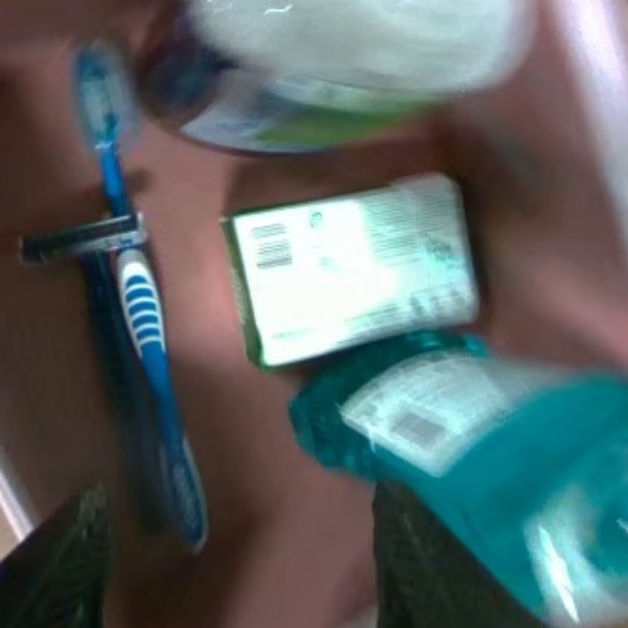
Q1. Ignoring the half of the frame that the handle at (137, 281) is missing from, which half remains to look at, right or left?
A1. left

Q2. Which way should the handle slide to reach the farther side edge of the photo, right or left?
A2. right

